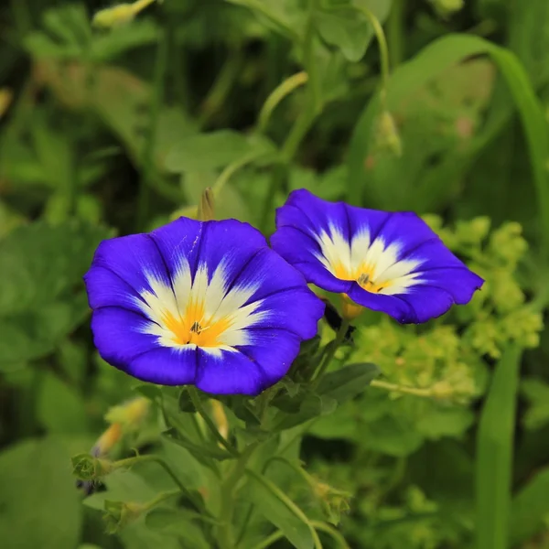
1. From end to end, how long is the blue flower at (199, 307)?
35 mm
2. From end to end, how long is the yellow flower center at (196, 327)?
10 mm
3. Q: distance between the green leaf at (214, 151) and the blue flower at (199, 307)?
77 mm
4. Please tell me the depth of the blue flower at (199, 307) as seen from the camera.
183 mm
